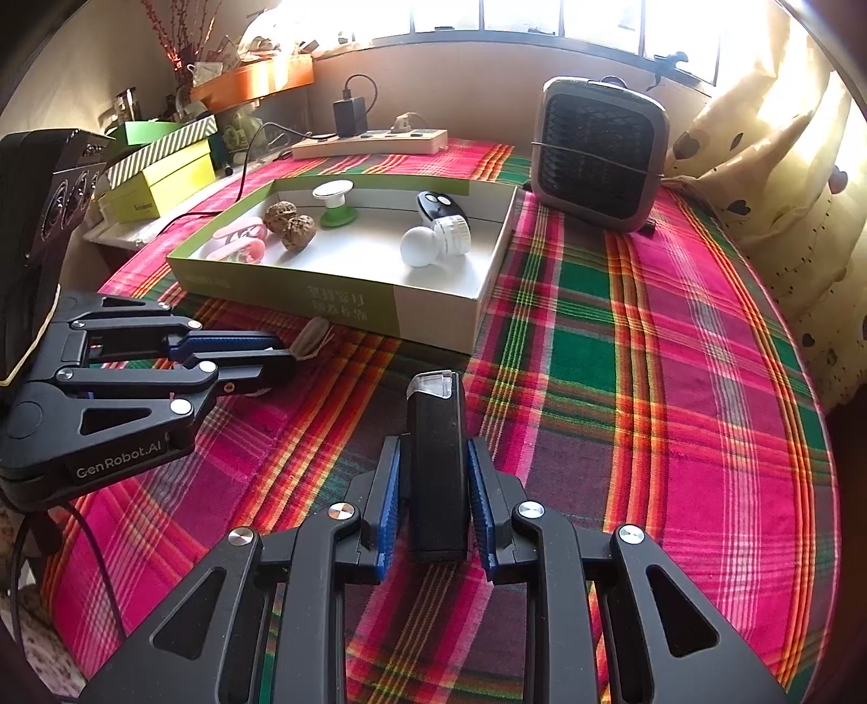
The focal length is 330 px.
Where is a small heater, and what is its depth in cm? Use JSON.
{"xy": [600, 140], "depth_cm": 19.7}
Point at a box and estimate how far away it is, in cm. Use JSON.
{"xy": [368, 299], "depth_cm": 15.3}
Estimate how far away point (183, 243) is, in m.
0.200
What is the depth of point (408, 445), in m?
0.109
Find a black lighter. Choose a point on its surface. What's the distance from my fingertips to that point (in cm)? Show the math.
Where the fingertips would meet: at (433, 455), depth: about 12.9 cm
Black lighter: at (434, 436), depth: about 10.5 cm
Ahead = object depth - fingertip depth = 10.5 - 12.9 = -2.4 cm
Right of the fingertips: about 0.0 cm
Down from the fingertips: about -1.3 cm
Total distance = sqrt(ahead^2 + right^2 + down^2) = sqrt((-2.4)^2 + 0.0^2 + (-1.3)^2) = 2.7 cm
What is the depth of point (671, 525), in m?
0.101
